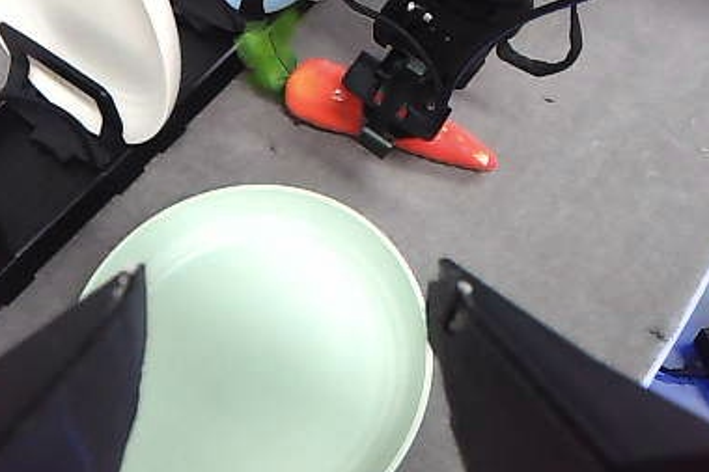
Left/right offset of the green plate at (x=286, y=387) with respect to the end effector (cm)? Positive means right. -0.2
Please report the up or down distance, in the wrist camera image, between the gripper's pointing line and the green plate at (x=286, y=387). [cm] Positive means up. -22.5
